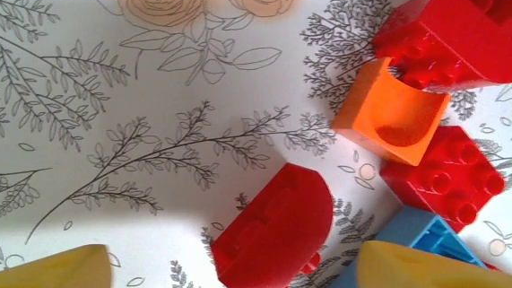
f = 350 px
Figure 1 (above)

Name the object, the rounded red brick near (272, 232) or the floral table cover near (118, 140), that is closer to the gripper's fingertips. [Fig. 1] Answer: the rounded red brick
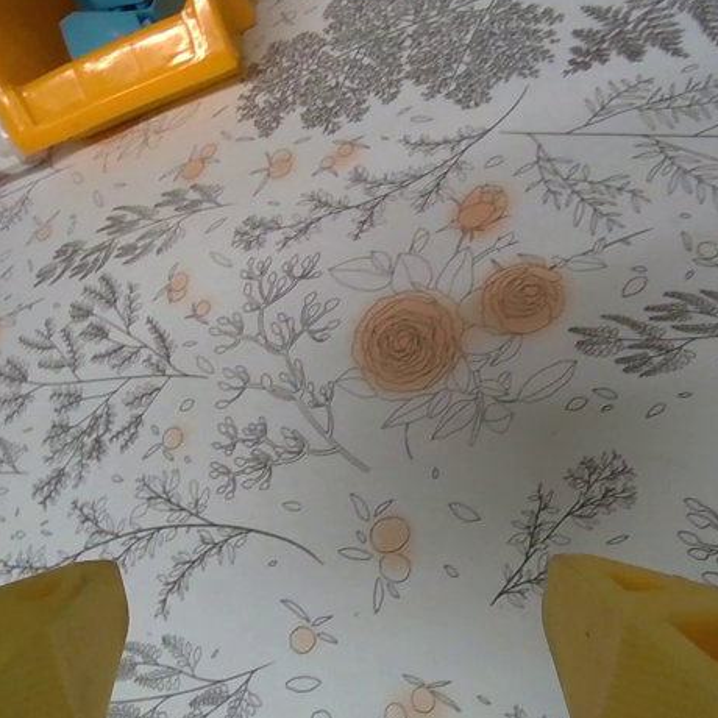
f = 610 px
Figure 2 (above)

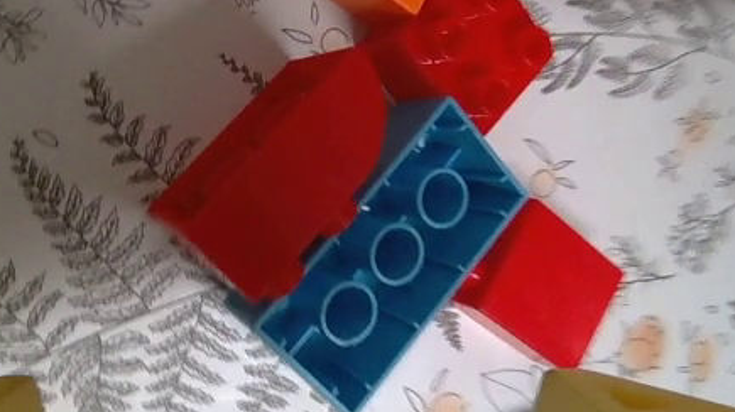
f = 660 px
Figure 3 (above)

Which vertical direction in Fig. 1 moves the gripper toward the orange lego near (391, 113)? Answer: up
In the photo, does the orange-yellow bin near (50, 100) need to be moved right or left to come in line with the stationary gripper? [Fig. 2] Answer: right
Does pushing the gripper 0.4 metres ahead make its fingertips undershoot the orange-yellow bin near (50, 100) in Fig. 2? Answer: nope
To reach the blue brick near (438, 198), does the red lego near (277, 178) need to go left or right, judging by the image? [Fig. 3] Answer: right
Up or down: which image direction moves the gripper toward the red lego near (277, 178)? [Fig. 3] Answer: up
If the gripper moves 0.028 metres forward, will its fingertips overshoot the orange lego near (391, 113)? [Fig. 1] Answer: nope
